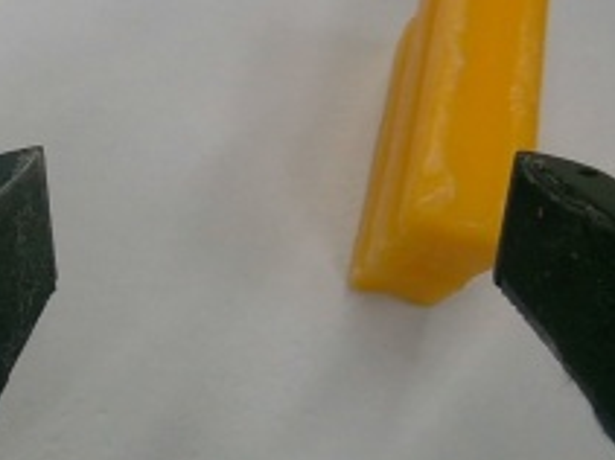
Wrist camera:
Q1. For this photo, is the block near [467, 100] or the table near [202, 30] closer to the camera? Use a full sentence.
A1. Of the block near [467, 100] and the table near [202, 30], the shallower in depth is the block.

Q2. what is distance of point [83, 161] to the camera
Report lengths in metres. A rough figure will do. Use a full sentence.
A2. From where the picture was taken, point [83, 161] is about 0.22 metres away.

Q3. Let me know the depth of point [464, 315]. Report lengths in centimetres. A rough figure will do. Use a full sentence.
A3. Looking through the camera, point [464, 315] is about 22 centimetres away.

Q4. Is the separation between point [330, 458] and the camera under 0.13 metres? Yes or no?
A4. no

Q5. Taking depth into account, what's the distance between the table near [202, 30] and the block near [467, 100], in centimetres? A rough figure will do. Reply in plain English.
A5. Straight-line distance, the table near [202, 30] to the block near [467, 100]: 12 centimetres.

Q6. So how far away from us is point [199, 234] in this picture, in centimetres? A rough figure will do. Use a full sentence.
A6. Point [199, 234] sits 21 centimetres from the camera.

